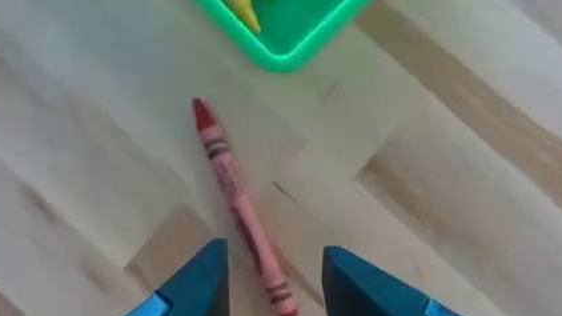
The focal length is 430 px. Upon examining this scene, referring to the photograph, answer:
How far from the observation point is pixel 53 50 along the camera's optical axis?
0.172 metres

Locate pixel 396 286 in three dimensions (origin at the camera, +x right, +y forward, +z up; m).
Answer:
(0.022, 0.082, -0.024)

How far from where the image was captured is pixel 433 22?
0.173m

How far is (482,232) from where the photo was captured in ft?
0.564

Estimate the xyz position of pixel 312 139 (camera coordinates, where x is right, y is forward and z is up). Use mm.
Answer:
(12, 172, 7)

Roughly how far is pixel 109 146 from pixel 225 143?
0.156ft

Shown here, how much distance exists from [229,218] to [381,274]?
0.305 feet

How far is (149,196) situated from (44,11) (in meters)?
0.087

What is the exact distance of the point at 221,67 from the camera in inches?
6.79

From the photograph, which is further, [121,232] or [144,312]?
[121,232]

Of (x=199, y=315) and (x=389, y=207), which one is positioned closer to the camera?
(x=199, y=315)

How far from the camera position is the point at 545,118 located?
17.2cm

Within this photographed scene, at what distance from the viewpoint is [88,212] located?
172 mm

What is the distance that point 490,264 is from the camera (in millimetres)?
172

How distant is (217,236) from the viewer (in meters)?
0.172

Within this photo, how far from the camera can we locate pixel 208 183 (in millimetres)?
172

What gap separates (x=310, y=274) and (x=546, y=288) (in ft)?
0.298

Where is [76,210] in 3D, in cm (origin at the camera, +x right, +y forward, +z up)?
(-8.5, 17.2, -2.1)

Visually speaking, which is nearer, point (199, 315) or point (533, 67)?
point (199, 315)

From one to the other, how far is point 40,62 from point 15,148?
3.7 cm

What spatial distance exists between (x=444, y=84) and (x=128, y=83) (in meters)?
0.124
